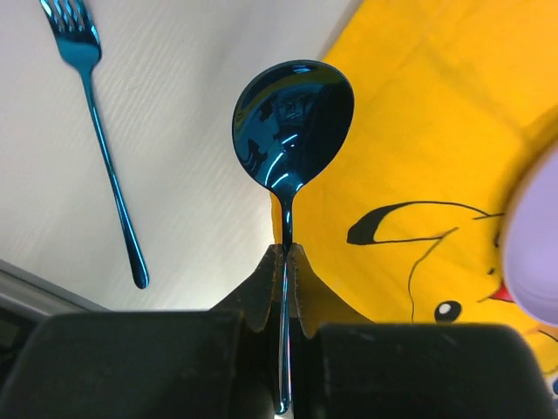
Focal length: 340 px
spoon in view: Y
